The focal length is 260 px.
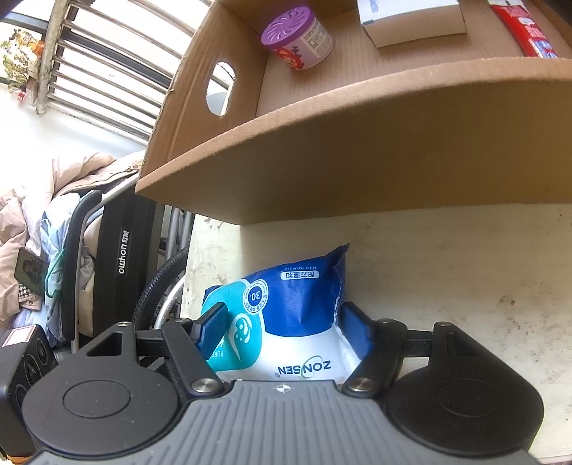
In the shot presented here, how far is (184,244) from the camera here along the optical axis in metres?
0.60

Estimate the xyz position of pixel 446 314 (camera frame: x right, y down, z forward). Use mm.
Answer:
(106, 47, 146)

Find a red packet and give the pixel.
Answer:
(526,32)

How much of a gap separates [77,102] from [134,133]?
412mm

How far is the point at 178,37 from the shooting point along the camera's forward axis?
56.2 centimetres

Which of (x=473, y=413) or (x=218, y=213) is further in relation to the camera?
(x=218, y=213)

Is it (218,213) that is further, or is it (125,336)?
(218,213)

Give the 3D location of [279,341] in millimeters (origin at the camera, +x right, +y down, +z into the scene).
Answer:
(-2, 43, 110)

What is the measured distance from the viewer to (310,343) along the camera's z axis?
0.11 metres

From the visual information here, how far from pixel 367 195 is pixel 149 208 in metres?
0.50

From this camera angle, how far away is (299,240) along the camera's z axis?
0.23 meters

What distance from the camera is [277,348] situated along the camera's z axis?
109 mm

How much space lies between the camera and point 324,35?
0.712 feet

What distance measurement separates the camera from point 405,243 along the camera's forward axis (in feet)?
0.56

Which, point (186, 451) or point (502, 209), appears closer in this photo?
point (186, 451)

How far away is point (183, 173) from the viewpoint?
0.14m

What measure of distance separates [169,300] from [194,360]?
0.46 metres

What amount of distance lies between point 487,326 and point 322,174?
143 mm
